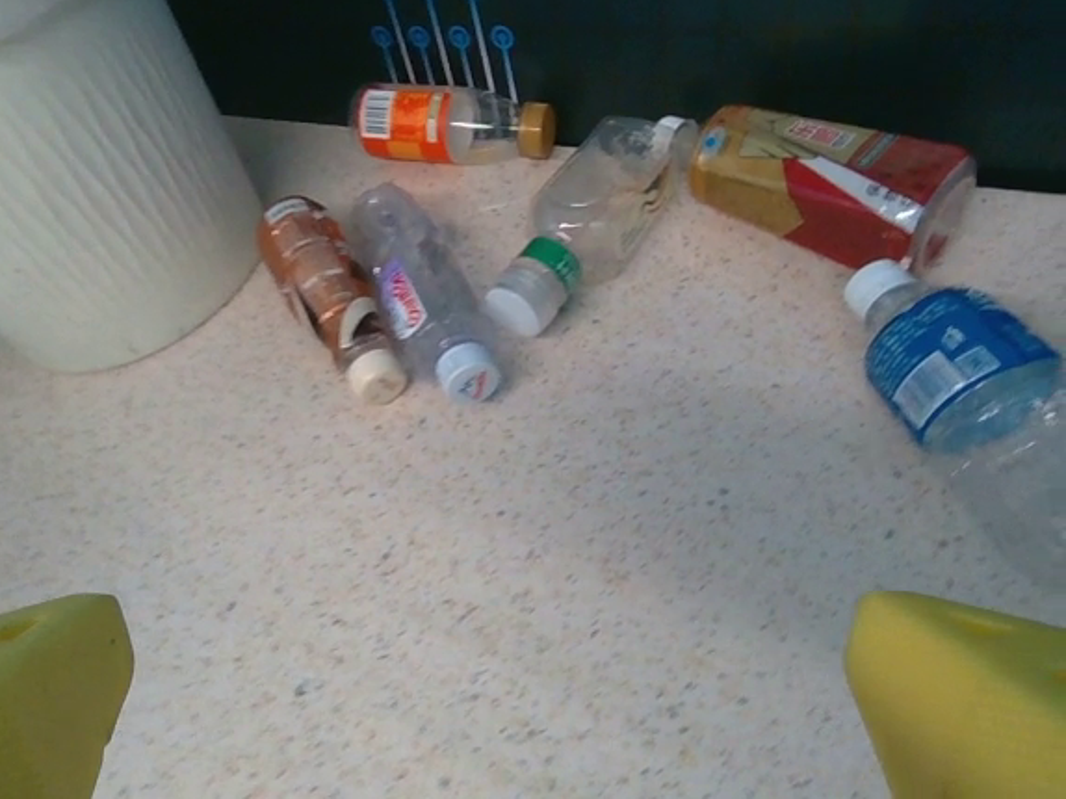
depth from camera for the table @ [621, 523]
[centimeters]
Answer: 35.2 centimeters
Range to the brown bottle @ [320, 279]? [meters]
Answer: 0.450 meters
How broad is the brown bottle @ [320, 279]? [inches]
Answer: 1.8 inches
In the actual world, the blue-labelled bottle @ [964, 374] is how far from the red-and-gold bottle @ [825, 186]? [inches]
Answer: 5.3 inches
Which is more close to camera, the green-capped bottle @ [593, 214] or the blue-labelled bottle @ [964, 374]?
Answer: the blue-labelled bottle
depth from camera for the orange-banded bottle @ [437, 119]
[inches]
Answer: 21.5 inches
